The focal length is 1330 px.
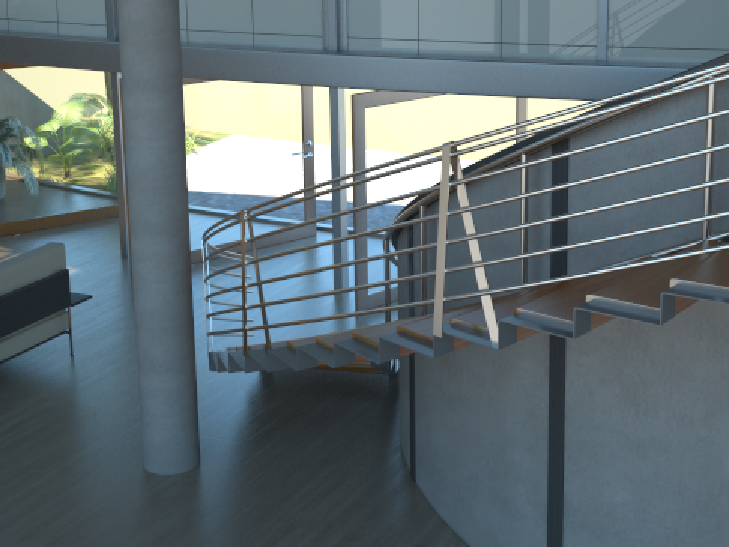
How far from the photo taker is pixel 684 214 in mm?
6037

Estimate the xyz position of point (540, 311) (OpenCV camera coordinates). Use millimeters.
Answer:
(689, 148, 5254)

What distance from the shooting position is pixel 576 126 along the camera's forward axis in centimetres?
625

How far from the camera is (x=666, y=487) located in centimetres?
646

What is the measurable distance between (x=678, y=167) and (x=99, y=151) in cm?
1018

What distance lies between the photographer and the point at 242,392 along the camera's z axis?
33.5 ft

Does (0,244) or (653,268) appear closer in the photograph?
(653,268)

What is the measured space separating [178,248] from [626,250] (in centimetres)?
326

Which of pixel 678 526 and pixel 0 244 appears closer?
pixel 678 526

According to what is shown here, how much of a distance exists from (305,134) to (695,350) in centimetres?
843

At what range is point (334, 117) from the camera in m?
12.1

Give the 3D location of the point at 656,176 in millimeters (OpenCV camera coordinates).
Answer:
(1338, -446, 6101)

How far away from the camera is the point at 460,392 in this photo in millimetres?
7732

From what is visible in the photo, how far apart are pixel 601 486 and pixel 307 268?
6.89 meters

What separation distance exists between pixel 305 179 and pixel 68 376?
4405mm

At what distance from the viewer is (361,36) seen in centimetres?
1182

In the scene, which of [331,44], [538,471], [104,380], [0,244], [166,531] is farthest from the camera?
[0,244]

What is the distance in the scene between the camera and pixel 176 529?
816 cm

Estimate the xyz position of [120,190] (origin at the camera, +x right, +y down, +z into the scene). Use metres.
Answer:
(-2.48, -0.85, 13.57)

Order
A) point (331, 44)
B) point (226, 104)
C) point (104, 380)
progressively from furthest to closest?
point (226, 104) > point (331, 44) > point (104, 380)

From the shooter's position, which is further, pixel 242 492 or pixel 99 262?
pixel 99 262

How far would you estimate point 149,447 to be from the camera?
29.1 feet

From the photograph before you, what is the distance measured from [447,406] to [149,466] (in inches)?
86.6
